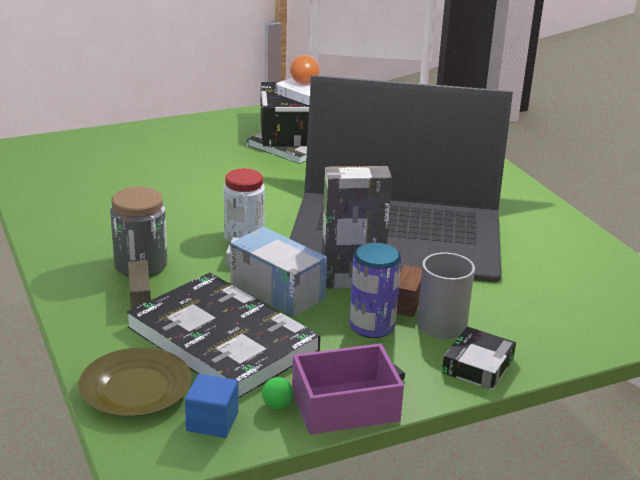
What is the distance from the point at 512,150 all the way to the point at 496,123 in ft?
8.504

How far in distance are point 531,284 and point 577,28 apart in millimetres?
4516

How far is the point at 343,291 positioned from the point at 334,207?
0.141 meters

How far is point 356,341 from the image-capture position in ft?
4.675

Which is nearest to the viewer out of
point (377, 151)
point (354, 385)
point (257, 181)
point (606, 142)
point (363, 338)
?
point (354, 385)

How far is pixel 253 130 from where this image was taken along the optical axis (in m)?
2.058

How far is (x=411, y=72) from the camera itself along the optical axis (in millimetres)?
5011

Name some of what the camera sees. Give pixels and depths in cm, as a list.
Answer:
- can (374, 290): 139.0 cm
- bin (346, 377): 133.1 cm

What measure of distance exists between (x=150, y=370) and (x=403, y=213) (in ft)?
1.907

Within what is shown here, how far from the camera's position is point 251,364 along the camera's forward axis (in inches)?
52.19

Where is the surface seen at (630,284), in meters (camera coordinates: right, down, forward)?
(0.485, 0.069, 1.585)

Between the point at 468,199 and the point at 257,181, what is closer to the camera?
the point at 257,181

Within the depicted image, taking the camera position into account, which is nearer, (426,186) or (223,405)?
(223,405)

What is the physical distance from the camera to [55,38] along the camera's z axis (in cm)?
369.8

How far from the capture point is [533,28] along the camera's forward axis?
4432mm

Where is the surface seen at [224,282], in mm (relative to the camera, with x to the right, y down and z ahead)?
(-141, 63, 1499)

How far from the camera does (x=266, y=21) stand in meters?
4.296

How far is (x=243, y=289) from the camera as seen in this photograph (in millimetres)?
1527
